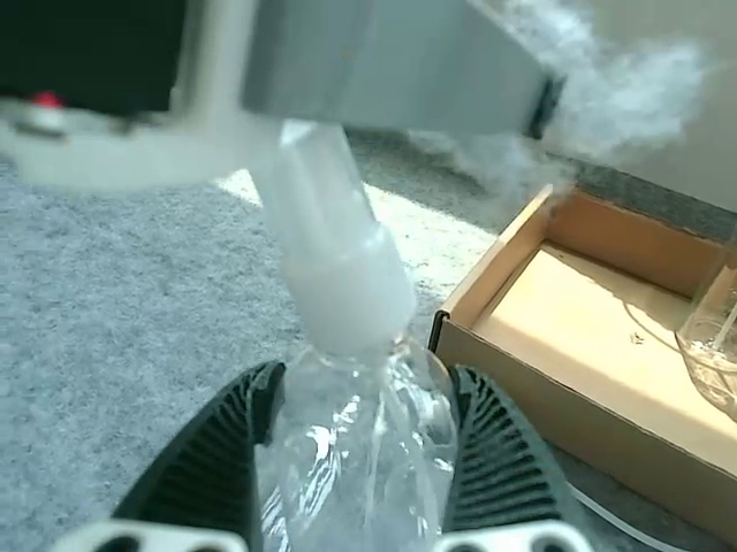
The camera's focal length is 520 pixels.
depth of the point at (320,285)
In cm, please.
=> 9.4 cm
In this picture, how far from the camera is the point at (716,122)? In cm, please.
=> 37.7 cm
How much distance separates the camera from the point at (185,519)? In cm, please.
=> 8.0 cm
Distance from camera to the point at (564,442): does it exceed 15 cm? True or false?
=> true
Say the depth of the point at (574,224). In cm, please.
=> 33.3 cm
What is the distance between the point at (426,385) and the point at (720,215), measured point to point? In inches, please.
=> 15.0 in
